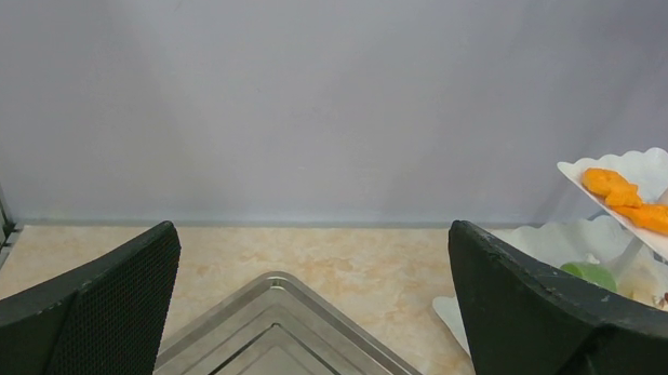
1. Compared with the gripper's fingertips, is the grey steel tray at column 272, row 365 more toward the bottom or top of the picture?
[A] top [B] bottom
[B]
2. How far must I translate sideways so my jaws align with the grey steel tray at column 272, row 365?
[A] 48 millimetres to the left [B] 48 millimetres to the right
[A]
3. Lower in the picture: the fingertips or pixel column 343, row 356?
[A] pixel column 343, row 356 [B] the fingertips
[A]
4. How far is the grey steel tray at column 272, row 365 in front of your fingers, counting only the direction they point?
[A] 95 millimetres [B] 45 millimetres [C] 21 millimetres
[A]
